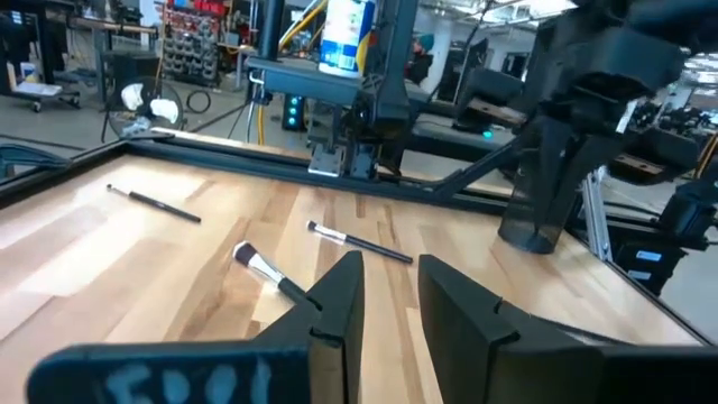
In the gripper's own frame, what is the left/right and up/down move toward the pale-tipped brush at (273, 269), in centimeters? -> It's 9.7 centimeters to the left and 12.2 centimeters down.
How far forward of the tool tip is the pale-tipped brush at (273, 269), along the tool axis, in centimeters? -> 21.0 centimeters or so.
